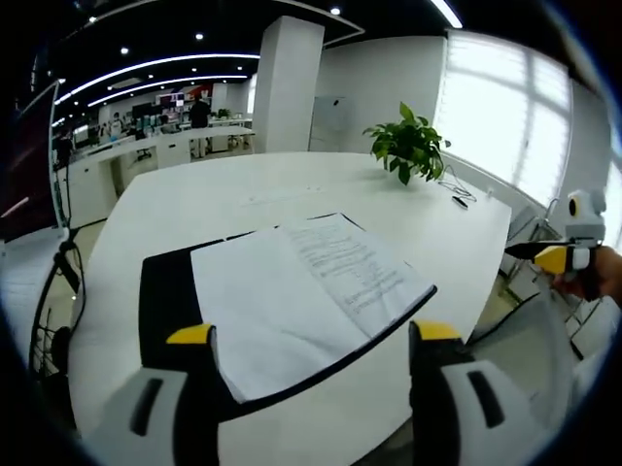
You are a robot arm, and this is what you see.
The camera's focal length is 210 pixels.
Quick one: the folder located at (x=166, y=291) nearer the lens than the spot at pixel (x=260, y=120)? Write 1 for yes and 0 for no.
1
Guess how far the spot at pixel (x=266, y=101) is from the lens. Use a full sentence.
Relative to the camera, the spot at pixel (x=266, y=101) sits at a depth of 2.35 m.
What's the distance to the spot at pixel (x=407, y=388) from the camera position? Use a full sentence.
Relative to the camera, the spot at pixel (x=407, y=388) sits at a depth of 0.18 m.
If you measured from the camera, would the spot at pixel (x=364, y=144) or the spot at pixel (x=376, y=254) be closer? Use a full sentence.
Depth-wise, of the spot at pixel (x=364, y=144) and the spot at pixel (x=376, y=254), the nearer is the spot at pixel (x=376, y=254).
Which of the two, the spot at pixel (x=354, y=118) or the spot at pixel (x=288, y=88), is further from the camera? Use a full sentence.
Between the spot at pixel (x=354, y=118) and the spot at pixel (x=288, y=88), the object deeper in the scene is the spot at pixel (x=354, y=118).
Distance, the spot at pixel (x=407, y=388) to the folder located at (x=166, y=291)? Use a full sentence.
The estimated distance from the folder located at (x=166, y=291) to the spot at pixel (x=407, y=388) is 0.38 m.
